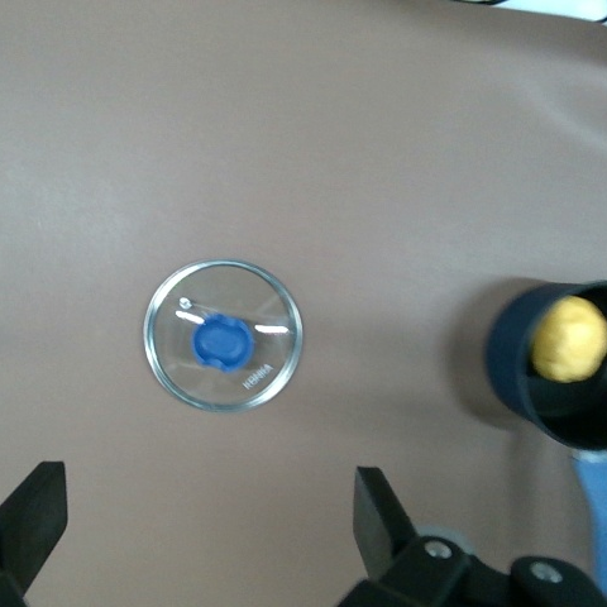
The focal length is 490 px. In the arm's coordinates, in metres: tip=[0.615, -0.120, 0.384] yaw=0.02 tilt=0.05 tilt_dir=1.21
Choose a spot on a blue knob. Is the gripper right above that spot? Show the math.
Blue knob: at (221, 338)
Going straight down, the gripper lands at: (225, 359)
Gap right in the picture ≈ -0.004 m
Gap up in the picture ≈ 0.021 m
Picture right, in the arm's axes = (cos(yaw), sin(yaw)) = (cos(0.02), sin(0.02)) = (1.000, 0.020)
Picture up, in the arm's axes = (-sin(yaw), cos(yaw)) = (-0.020, 1.000)
Move = gap right × picture right + gap up × picture up = -0.004 × (1.000, 0.020) + 0.021 × (-0.020, 1.000) = (-0.004, 0.021) m
Target = tip + move = (0.615, -0.120) + (-0.004, 0.021) = (0.611, -0.099) m
Length of the move = √((-0.004)² + 0.021²) = 0.021 m
Lined up (within 0.02 m)? 0.021 ≥ 0.02, so no
